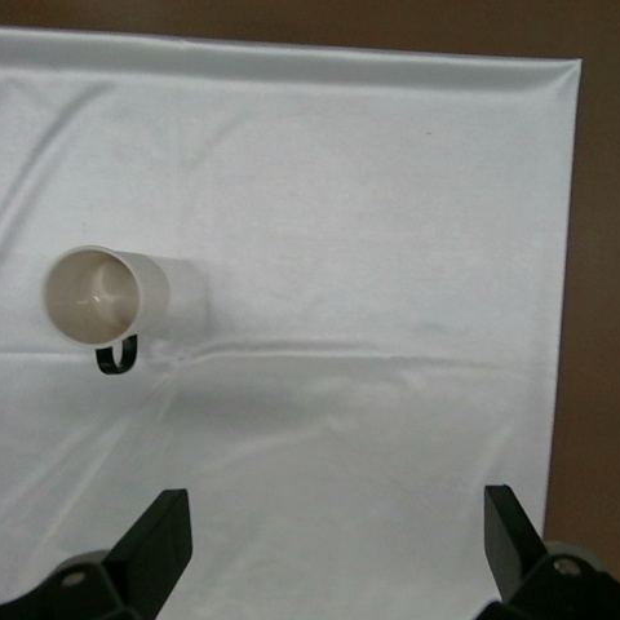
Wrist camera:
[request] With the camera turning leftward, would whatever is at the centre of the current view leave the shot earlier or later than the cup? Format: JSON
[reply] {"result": "earlier"}
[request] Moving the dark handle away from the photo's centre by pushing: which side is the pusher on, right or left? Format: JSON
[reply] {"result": "right"}
